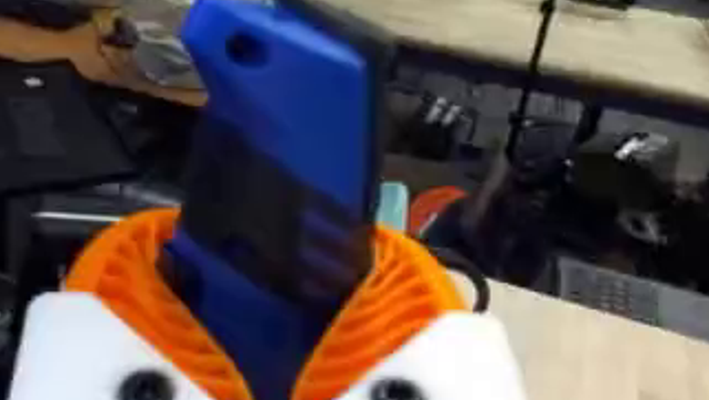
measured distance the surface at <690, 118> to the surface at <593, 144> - 0.45 metres
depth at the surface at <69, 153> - 0.90 metres
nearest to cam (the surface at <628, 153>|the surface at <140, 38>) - The surface at <140, 38>
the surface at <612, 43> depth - 2.25 metres
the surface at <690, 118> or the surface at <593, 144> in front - The surface at <690, 118>
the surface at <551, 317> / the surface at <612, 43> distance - 1.59 metres
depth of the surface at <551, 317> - 0.83 metres
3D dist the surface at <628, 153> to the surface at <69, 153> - 1.78 metres
